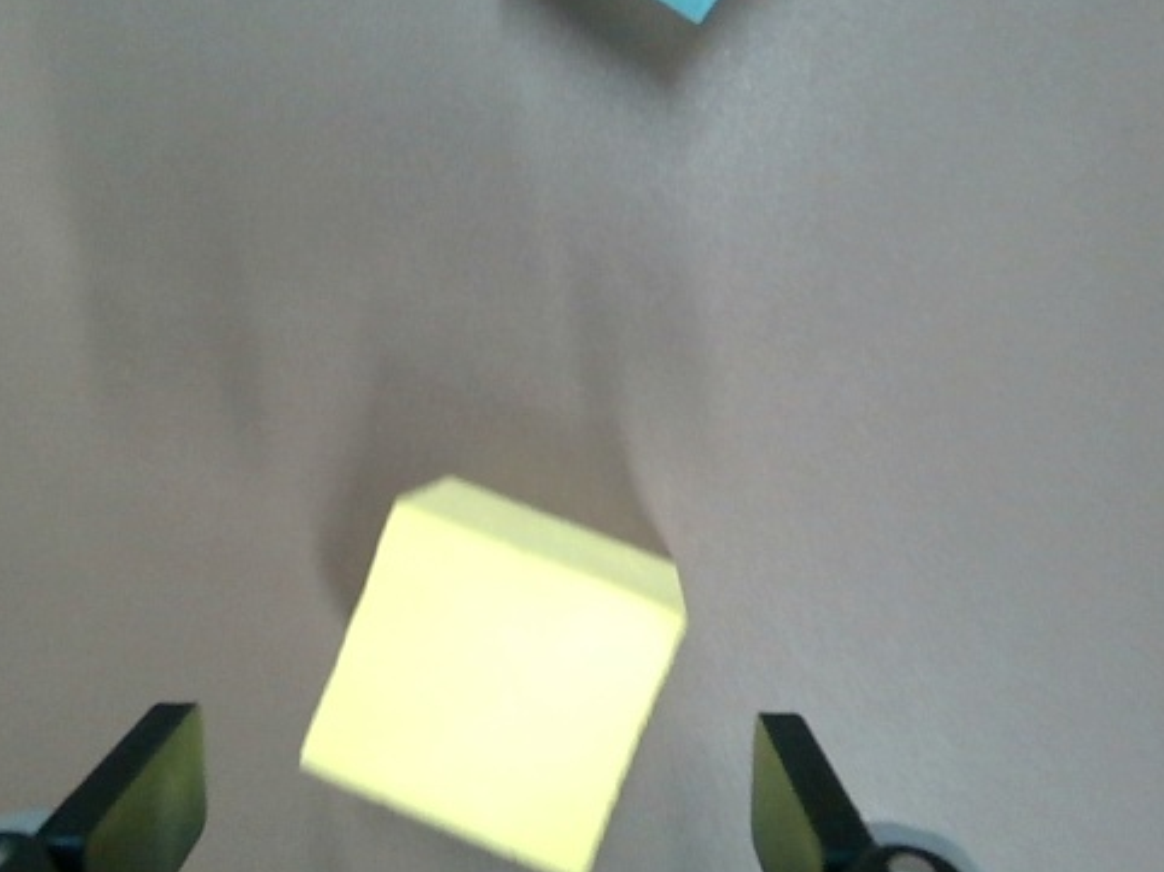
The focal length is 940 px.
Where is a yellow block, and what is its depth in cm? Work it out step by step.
Location: (513, 638)
Opposite edges: (352, 617), (640, 730)
Size in the image = √((640 - 352)² + (730 - 617)²) = 309 px
Actual size ≈ 6.4 cm
Distance = focal length · actual size / size in the image = 940 · 6.4 / 309 = 19.5 cm
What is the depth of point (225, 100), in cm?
25.4
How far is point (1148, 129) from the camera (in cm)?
23.6
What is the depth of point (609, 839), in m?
0.251
